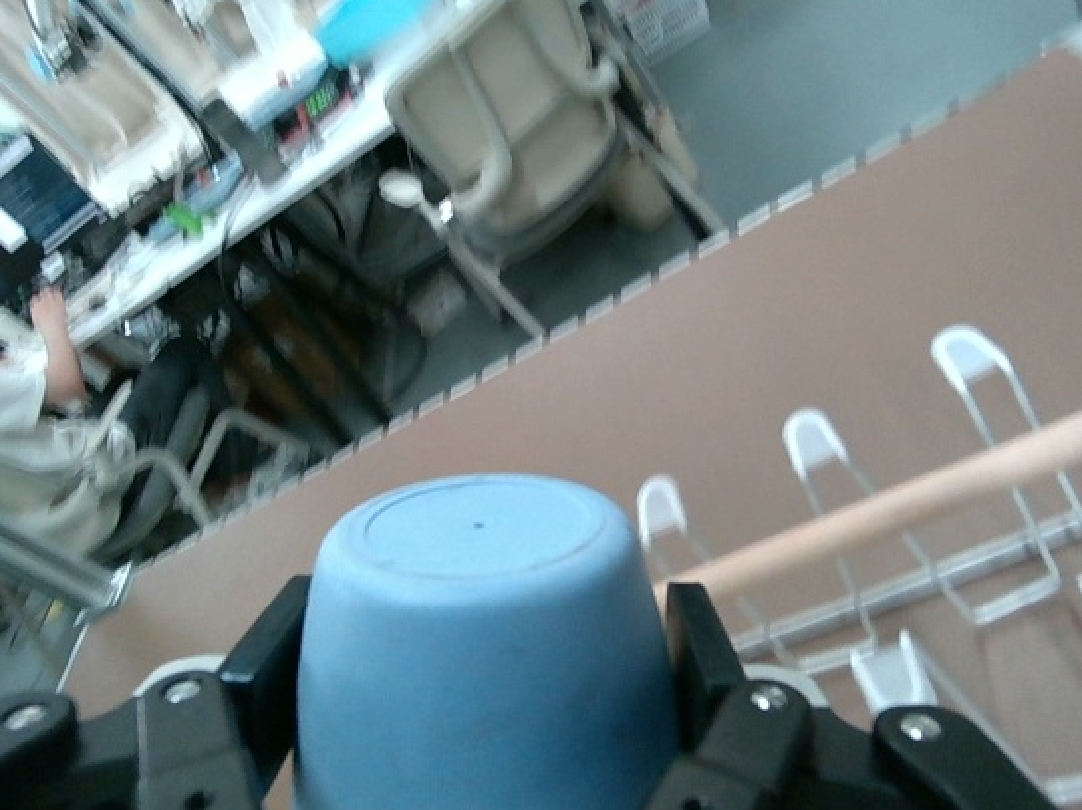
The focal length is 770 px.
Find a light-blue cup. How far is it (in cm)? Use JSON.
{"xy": [485, 668], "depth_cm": 10.5}
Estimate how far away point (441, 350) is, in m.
2.317
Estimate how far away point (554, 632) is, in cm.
10.9
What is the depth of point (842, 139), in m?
1.925
